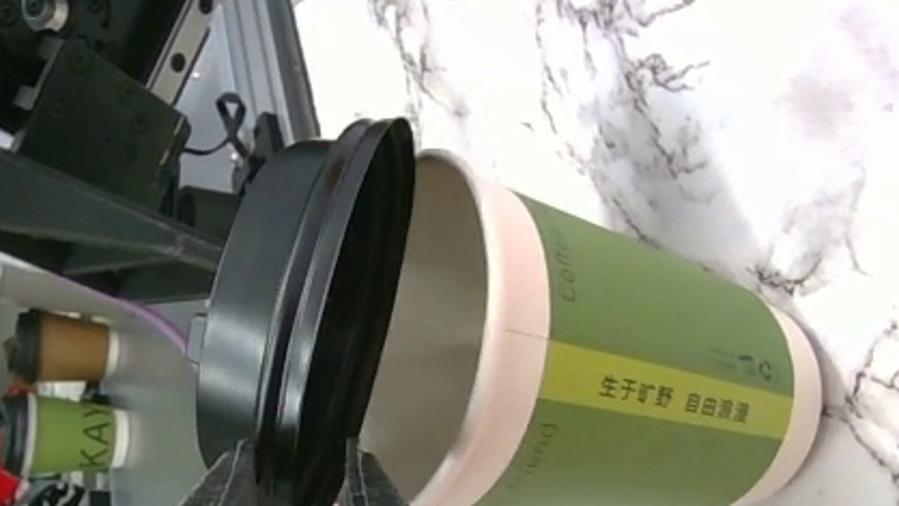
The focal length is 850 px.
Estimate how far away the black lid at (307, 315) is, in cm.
15.5
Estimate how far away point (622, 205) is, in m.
0.287
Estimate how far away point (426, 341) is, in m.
0.171
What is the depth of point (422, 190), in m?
0.172
